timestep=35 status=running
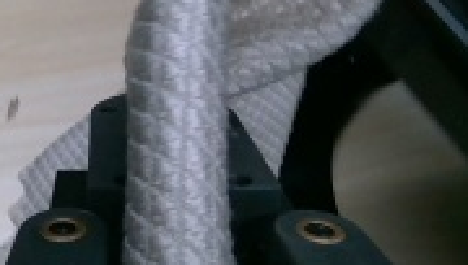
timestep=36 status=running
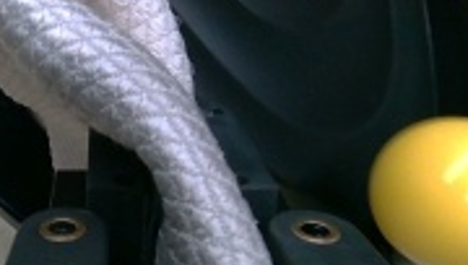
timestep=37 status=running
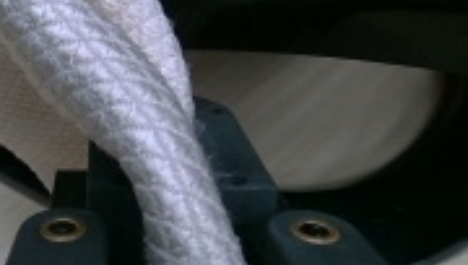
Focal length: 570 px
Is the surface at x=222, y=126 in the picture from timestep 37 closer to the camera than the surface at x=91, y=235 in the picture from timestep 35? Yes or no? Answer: No.
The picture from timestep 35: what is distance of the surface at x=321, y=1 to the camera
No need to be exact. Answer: 113 millimeters.
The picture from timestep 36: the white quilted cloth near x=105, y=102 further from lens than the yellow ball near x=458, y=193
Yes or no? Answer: No.
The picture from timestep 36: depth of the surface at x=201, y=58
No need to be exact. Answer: 147 millimeters.
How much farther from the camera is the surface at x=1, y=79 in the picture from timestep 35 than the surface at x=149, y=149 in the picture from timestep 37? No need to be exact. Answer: 240 millimeters.
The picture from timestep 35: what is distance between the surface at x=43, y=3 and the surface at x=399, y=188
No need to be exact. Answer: 241 millimeters.
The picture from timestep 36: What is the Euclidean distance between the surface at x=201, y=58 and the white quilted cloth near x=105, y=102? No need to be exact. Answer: 71 millimeters.
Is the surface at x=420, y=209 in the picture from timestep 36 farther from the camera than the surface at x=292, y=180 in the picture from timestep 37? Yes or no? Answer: No.
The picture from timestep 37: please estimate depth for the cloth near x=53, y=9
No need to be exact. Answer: 76 millimeters.
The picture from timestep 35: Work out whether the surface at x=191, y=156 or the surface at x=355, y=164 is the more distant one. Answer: The surface at x=355, y=164.
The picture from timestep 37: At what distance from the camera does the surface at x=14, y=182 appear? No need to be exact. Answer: 210 millimeters.
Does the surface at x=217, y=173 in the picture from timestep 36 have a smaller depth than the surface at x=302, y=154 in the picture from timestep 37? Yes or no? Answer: Yes.
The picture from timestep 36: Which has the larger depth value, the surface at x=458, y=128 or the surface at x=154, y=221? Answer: The surface at x=458, y=128.
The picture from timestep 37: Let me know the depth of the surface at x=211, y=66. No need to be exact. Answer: 267 millimeters.
